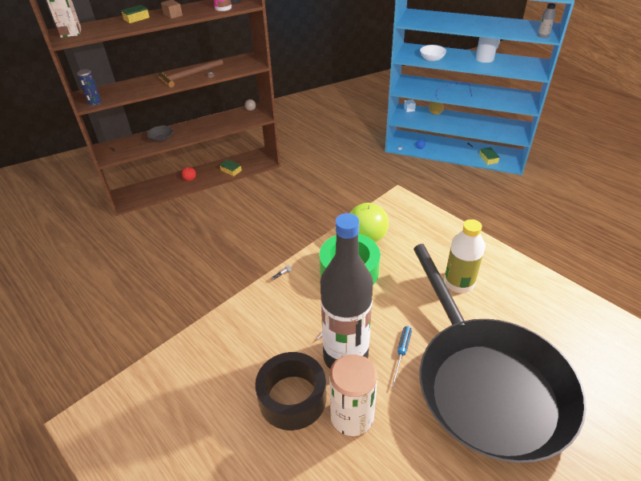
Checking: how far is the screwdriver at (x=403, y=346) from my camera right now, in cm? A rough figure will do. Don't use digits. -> eighty-six centimetres
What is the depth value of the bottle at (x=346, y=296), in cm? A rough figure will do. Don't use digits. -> seventy-one centimetres
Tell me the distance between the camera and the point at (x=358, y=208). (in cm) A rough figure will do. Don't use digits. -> one hundred three centimetres
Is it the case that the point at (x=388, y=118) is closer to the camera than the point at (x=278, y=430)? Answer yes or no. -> no
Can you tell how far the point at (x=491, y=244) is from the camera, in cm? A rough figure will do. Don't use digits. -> one hundred five centimetres
